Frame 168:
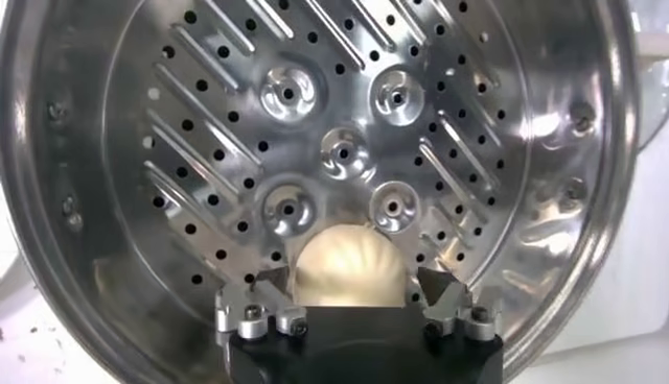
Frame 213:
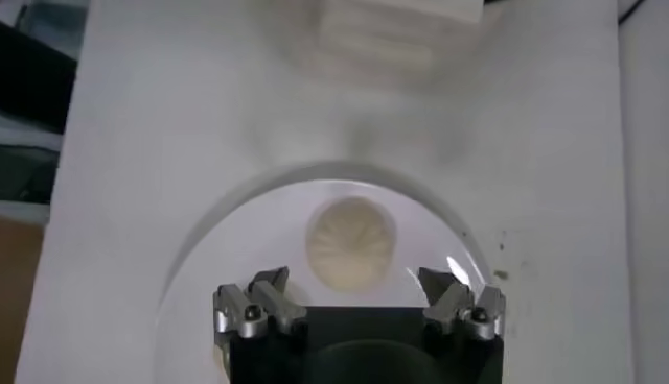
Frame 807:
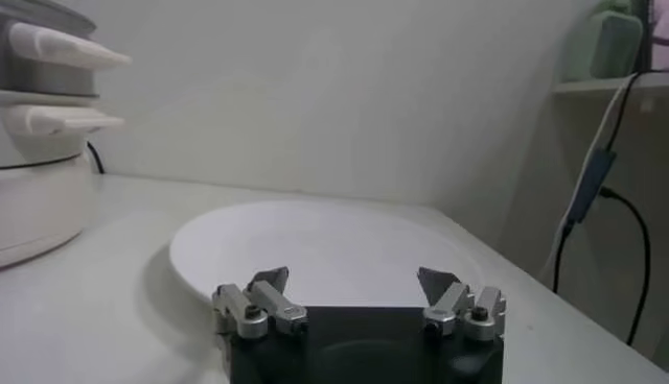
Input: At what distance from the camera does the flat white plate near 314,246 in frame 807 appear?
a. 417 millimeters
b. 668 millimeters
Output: a
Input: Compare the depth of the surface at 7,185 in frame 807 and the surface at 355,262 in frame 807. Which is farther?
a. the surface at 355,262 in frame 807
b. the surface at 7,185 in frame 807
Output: a
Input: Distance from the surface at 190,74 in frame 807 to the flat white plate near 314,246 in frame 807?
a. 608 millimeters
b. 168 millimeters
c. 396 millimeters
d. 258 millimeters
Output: c
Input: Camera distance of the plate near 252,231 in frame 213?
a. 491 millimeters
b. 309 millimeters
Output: b
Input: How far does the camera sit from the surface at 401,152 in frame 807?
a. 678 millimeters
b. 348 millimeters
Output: a
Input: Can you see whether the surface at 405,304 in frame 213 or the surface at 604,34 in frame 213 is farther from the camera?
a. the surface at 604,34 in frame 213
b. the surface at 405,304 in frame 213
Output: a
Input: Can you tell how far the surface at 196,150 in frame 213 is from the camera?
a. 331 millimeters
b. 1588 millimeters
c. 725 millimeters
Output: a
